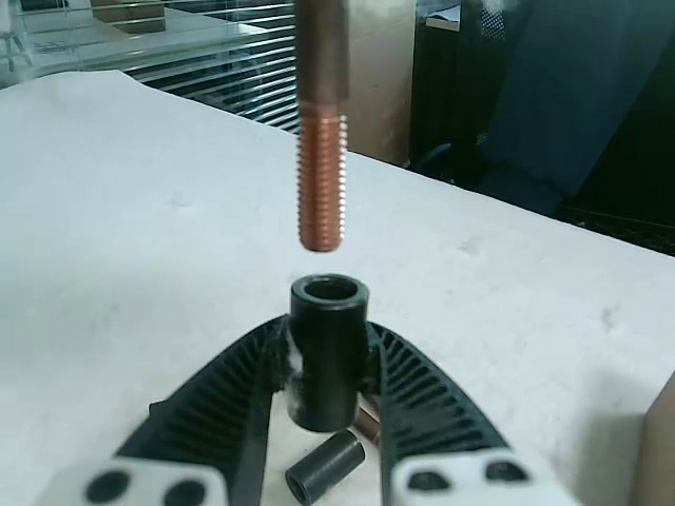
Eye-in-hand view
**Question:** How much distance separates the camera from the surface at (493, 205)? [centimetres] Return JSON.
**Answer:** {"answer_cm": 46.0}

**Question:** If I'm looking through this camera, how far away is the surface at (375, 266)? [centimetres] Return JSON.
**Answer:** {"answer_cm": 36.2}

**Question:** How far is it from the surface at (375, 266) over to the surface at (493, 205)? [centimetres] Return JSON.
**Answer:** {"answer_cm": 16.4}

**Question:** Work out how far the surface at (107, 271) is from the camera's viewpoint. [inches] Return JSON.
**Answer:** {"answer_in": 13.0}

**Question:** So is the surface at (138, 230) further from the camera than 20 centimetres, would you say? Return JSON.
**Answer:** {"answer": true}

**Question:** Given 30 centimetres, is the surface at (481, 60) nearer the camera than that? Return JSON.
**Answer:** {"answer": false}

